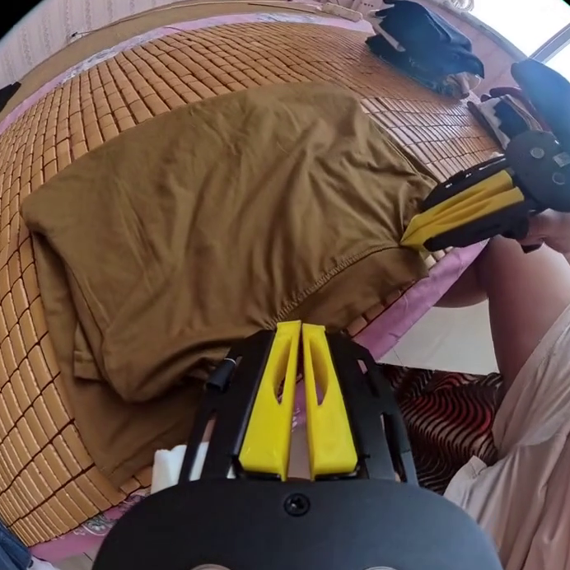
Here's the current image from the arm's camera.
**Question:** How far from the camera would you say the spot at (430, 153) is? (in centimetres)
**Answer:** Approx. 29.0cm.

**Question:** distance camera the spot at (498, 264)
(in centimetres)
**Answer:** Approx. 29.2cm.

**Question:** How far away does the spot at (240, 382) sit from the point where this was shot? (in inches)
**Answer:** Approx. 3.2in.

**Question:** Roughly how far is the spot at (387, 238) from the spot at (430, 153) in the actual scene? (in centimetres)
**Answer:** Approx. 22.0cm.

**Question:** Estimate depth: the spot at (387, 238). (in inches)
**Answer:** Approx. 8.2in.

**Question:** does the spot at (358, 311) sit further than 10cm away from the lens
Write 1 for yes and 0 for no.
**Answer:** 1

